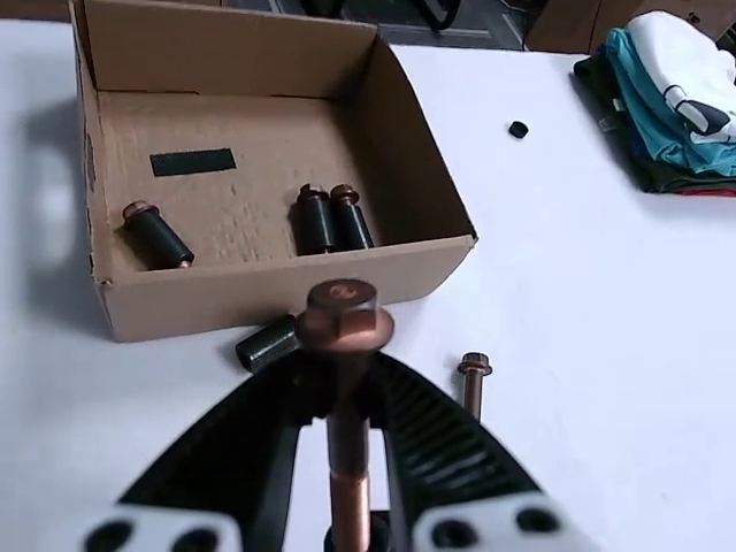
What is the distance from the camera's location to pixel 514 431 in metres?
0.30

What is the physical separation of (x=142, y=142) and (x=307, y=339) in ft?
0.87

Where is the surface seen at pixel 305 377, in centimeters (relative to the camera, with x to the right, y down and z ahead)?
(-1.4, 2.3, 11.6)

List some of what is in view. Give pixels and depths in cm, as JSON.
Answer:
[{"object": "brown cardboard box", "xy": [288, 288], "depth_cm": 25.9}, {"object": "copper-coloured hex-head metal bolt", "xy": [343, 324], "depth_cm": 11.6}, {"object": "white counter", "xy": [598, 344], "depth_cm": 35.4}]

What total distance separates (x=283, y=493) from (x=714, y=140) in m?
0.48

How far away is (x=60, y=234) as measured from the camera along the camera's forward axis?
28.4 centimetres

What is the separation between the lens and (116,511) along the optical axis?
3.01 inches

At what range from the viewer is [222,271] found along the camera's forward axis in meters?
0.23

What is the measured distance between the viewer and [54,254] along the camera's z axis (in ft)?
0.91

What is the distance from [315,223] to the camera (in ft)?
1.03

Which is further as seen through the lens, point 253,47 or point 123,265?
point 253,47

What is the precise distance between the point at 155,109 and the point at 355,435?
29.7 centimetres

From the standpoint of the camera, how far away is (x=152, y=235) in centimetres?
28.1

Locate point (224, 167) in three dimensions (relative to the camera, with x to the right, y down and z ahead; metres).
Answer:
(-0.093, -0.071, 0.337)

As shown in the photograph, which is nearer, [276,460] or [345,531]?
[276,460]

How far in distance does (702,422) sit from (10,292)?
418mm

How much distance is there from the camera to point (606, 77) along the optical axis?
0.50 m

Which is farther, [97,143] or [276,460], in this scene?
[97,143]
